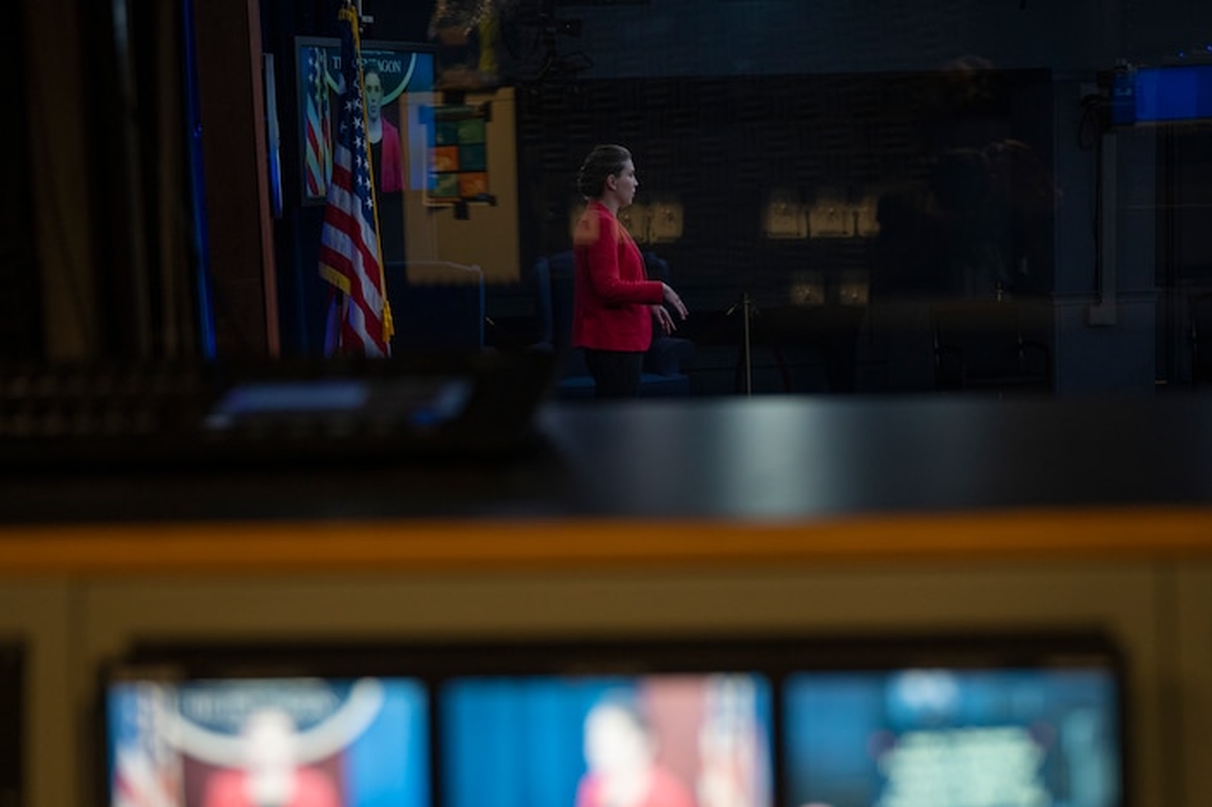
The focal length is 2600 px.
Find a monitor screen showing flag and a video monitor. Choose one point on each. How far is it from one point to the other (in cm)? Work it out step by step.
Monitor screen showing flag: pixel (608, 780), depth ~ 129.5 cm
Video monitor: pixel (954, 775), depth ~ 128.9 cm
Difference across the image ~ 17.1 cm
Depth difference = 129.5 - 128.9 = 0.6 cm
Straight-line distance = sqrt(difference across the image**2 + depth difference**2) = sqrt(17.1**2 + 0.6**2) = 17.1 cm
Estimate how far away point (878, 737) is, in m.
1.289
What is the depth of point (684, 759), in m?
1.291
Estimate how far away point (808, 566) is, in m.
1.319
